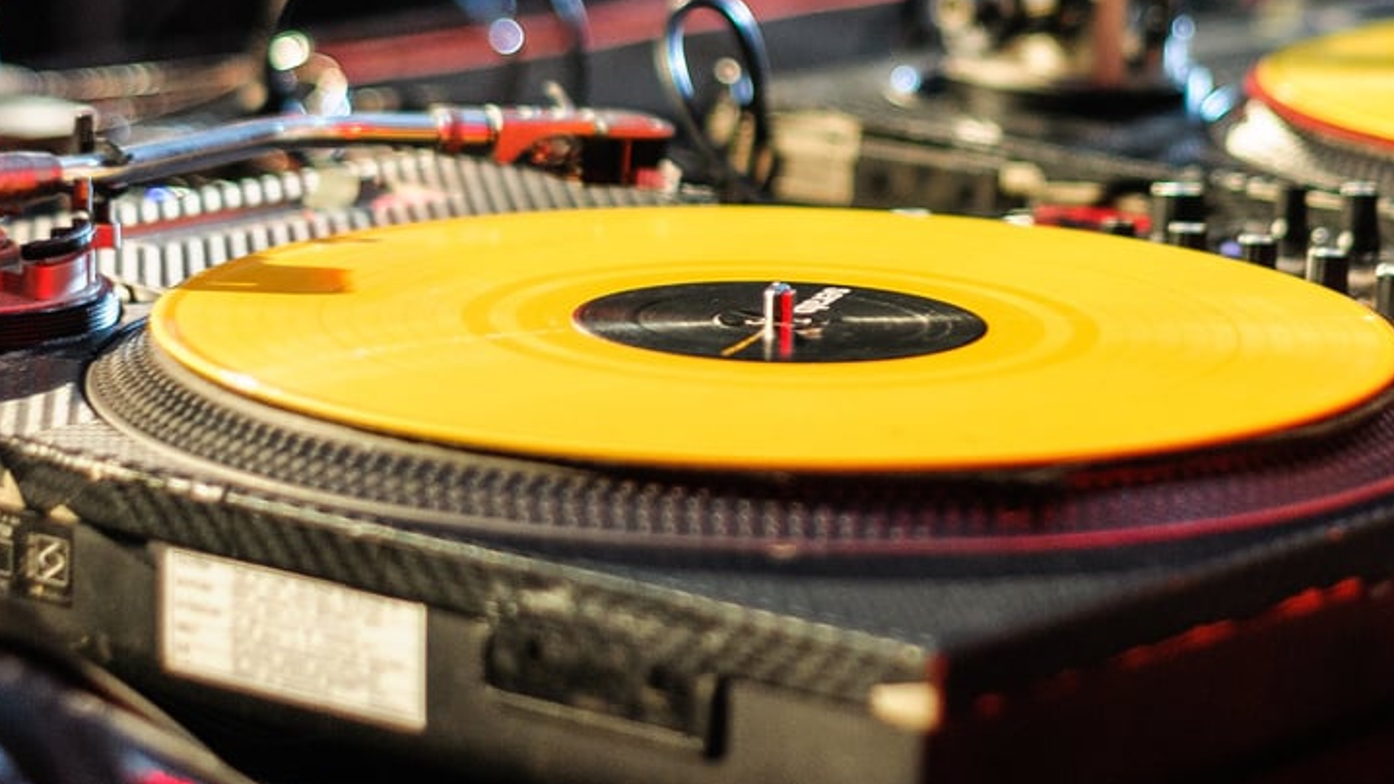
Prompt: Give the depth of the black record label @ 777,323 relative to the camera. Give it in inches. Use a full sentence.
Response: From where the picture was taken, the black record label @ 777,323 is about 40.9 in away.

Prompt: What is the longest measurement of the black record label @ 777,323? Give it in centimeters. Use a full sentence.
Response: Physically, the black record label @ 777,323 is about 10.0 cm in length.

